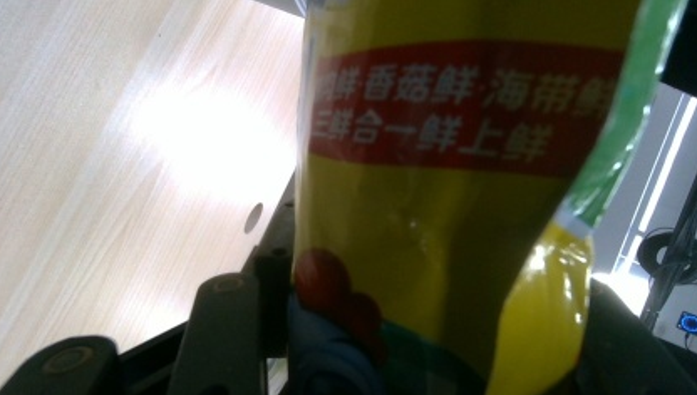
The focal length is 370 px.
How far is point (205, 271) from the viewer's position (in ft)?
1.448

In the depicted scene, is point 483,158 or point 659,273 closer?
point 483,158

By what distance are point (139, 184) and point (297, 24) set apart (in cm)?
23.1

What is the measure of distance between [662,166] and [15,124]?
2.325 metres

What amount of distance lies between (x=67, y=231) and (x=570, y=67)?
258 millimetres

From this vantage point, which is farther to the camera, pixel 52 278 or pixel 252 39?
pixel 252 39

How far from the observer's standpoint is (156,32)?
212 millimetres

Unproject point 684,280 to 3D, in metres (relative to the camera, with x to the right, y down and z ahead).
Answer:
(1.146, 0.283, 1.230)

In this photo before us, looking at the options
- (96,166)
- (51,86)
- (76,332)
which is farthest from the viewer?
(76,332)

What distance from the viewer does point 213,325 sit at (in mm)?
63

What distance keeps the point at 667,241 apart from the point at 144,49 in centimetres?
166.0

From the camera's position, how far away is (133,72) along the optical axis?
20.9cm

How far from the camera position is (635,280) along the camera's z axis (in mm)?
1594

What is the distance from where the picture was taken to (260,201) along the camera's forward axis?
1.718 feet

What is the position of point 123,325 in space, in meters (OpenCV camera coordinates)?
(-0.197, 0.112, 0.317)

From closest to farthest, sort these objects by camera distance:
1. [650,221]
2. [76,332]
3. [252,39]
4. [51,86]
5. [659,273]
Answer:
[51,86] → [76,332] → [252,39] → [659,273] → [650,221]

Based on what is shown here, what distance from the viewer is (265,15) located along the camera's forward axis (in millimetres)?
314

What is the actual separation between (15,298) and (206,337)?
0.215m

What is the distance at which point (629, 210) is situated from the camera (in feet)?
5.814

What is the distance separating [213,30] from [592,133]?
26.8 cm

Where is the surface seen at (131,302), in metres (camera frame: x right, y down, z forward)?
(-0.188, 0.091, 0.313)

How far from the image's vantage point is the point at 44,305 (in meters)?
0.222

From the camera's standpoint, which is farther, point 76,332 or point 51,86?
point 76,332
